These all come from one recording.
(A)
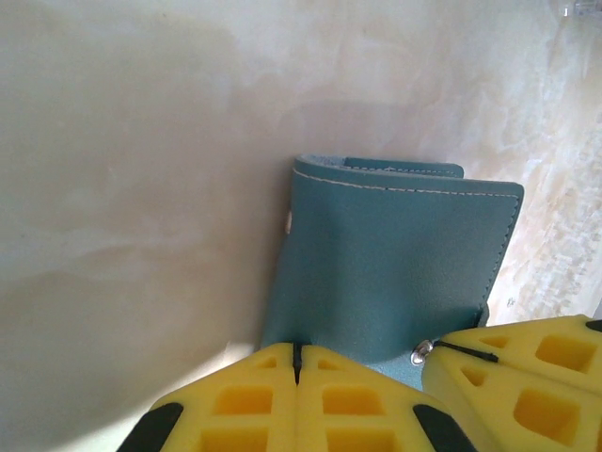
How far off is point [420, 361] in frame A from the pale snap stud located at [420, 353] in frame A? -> 0.4 centimetres
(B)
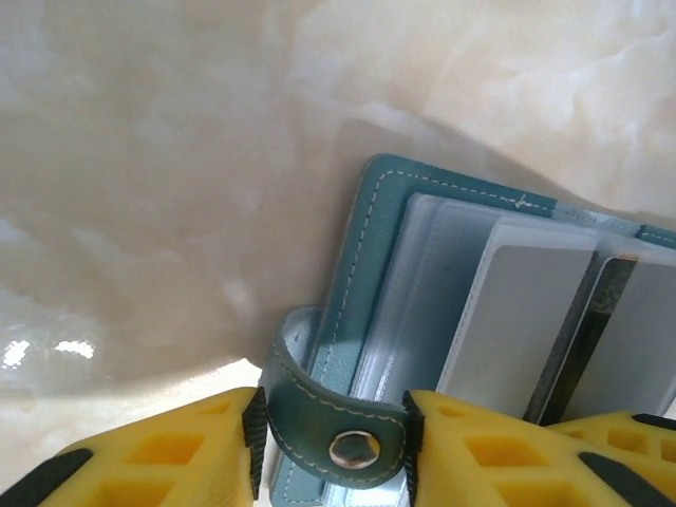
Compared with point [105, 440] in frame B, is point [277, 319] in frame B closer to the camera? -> no
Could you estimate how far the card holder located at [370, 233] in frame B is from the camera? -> 9.4 centimetres
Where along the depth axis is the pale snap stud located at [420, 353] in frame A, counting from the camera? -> 11.1 centimetres
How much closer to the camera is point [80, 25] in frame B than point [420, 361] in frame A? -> 4.1 centimetres
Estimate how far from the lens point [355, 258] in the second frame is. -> 9.6 centimetres
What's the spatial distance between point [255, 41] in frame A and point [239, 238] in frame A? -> 4.2 centimetres
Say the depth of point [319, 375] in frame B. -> 10.1 centimetres
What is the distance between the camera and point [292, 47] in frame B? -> 8.5 centimetres
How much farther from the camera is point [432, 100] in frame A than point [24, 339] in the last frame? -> 3.0 centimetres
